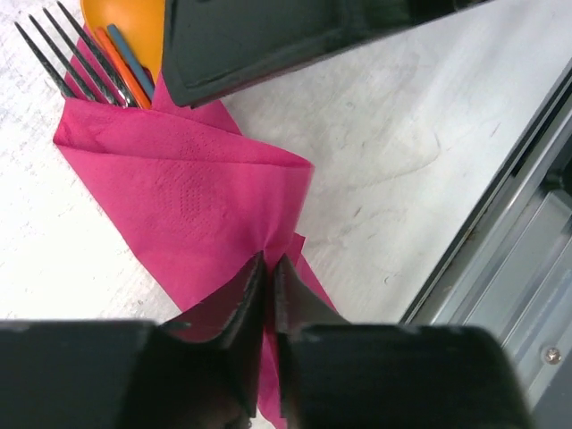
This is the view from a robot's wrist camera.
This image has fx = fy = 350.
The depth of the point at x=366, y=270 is 19.3 cm.
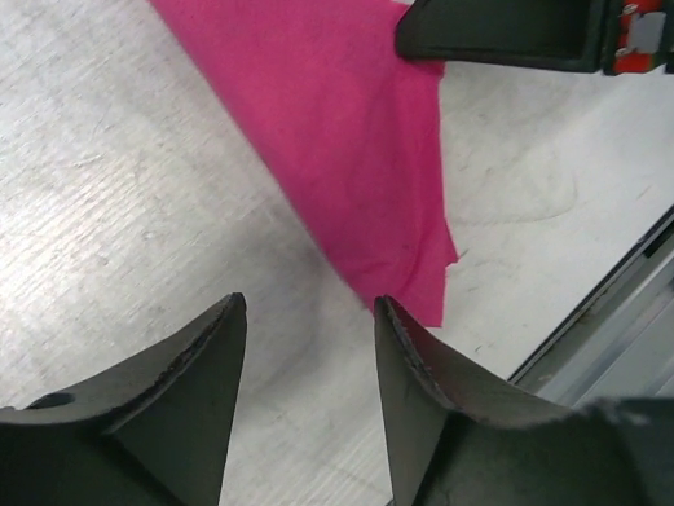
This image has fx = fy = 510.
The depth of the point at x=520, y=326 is 22.4 cm.
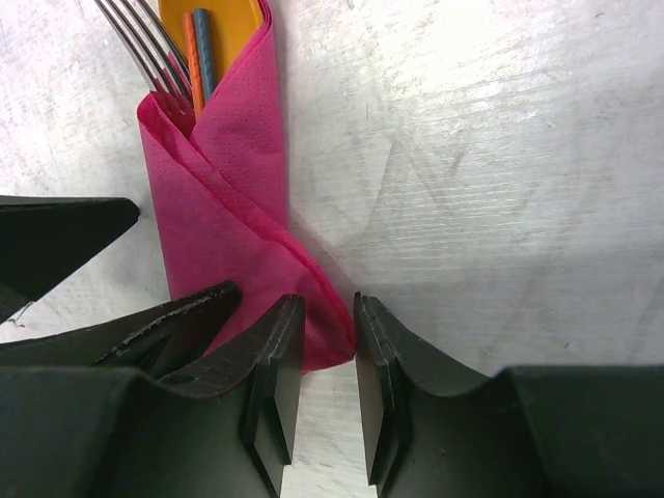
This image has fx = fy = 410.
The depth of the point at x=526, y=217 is 11.8 cm.
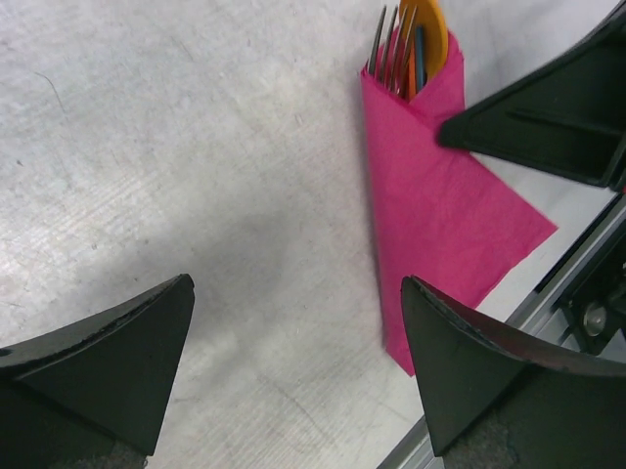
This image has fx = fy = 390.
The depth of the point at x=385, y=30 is 25.7 cm.
